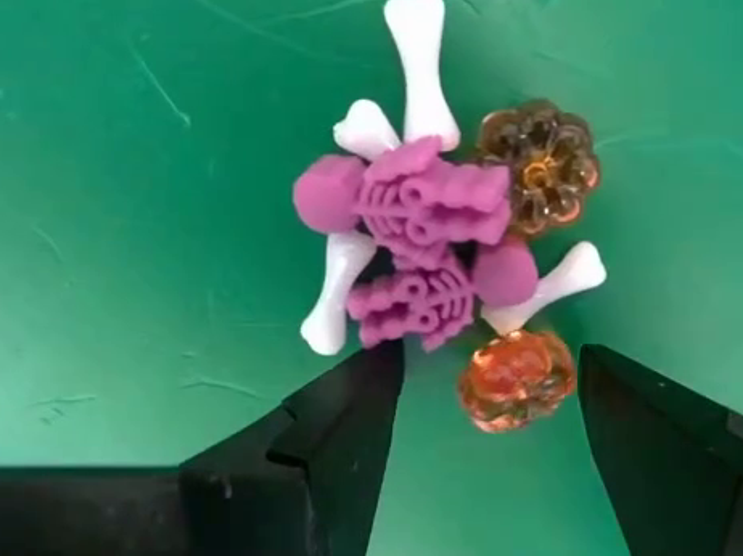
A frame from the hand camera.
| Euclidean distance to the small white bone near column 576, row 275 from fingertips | 2.5 centimeters |
